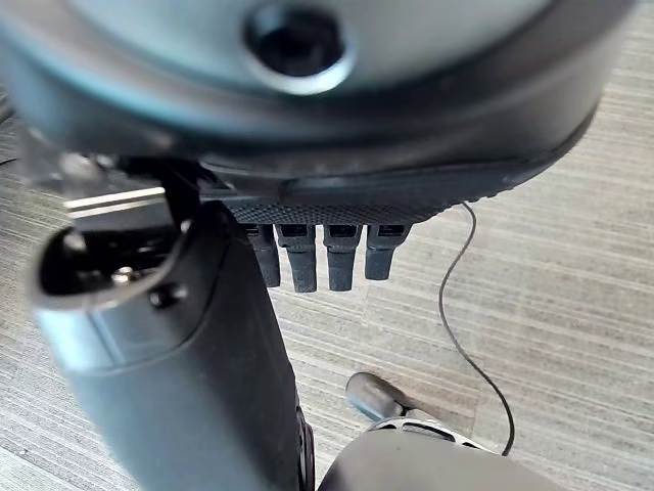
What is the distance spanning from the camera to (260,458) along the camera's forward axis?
6.7cm

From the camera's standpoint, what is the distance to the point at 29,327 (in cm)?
78.5

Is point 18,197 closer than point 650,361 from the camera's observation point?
No

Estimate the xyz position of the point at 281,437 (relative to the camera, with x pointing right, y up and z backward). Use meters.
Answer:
(-0.010, -0.043, -0.073)

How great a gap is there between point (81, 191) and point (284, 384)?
58mm

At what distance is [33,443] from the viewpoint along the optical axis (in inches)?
27.71

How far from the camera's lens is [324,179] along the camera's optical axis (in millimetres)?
63

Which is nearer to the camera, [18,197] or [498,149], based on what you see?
[498,149]

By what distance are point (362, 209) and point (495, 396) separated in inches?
23.39

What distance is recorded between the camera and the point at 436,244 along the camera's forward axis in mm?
615

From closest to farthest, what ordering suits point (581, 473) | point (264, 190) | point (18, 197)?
point (264, 190) < point (581, 473) < point (18, 197)

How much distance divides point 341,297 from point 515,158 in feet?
1.903

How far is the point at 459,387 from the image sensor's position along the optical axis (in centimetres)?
55.5

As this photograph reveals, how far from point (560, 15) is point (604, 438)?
70.9cm

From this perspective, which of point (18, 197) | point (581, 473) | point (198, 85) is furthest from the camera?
point (18, 197)

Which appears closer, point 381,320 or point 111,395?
point 111,395

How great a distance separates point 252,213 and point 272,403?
0.163 ft

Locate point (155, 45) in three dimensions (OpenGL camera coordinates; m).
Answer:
(-0.023, 0.028, -0.041)

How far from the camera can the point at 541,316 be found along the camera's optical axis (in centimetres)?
55.1

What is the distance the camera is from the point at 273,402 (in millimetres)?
71

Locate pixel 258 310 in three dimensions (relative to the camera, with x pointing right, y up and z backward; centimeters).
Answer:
(-1.5, -1.2, -6.9)

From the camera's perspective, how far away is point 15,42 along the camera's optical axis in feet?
0.131

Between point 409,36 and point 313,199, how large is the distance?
37mm
